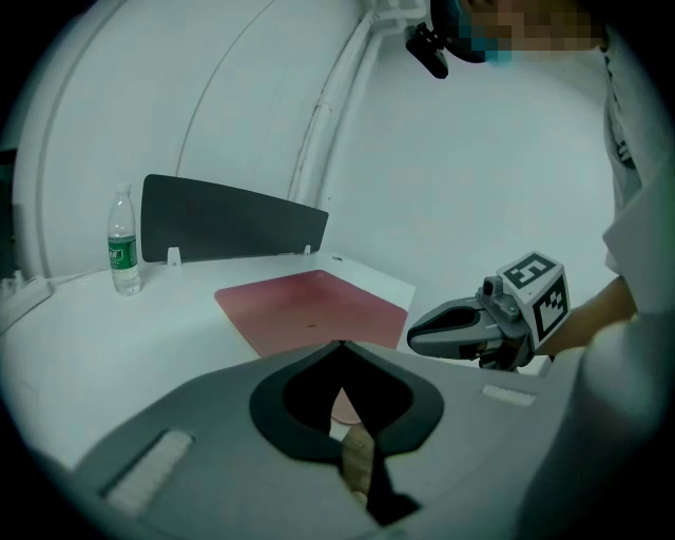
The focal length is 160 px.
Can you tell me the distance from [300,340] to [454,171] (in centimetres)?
105.9

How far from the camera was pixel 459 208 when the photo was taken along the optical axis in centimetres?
70.9

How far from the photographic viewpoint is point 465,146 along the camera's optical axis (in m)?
0.623

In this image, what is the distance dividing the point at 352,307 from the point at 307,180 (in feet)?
2.022

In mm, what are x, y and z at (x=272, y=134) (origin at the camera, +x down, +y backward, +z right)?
(-575, -536, -285)

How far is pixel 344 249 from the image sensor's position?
1.077 m

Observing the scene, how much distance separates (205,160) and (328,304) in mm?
637

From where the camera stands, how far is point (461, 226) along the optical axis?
0.717m

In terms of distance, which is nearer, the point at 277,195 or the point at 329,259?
the point at 277,195

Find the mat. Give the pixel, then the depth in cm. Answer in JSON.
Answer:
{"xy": [312, 312], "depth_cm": 38.1}

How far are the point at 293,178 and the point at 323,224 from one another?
28.6cm

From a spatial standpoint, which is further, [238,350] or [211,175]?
[211,175]

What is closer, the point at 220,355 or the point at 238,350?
the point at 220,355

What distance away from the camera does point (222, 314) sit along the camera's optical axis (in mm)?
272

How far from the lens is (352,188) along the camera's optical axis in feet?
3.257

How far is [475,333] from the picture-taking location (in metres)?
0.130

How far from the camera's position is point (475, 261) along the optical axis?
2.301ft

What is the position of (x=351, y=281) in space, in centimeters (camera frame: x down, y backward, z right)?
(5.7, -67.8, 5.5)
